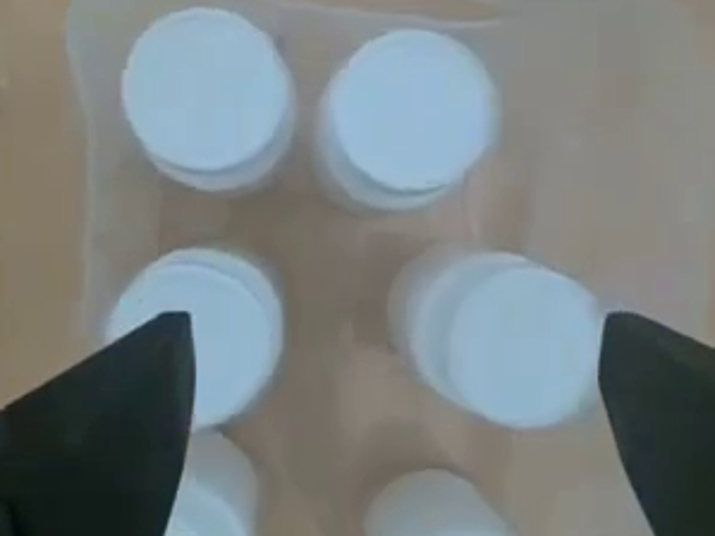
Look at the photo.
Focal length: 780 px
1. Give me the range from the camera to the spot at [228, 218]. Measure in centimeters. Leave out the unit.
23.1
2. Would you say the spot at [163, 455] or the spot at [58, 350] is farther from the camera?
spot at [58, 350]
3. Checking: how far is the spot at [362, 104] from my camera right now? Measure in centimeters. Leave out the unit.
16.2
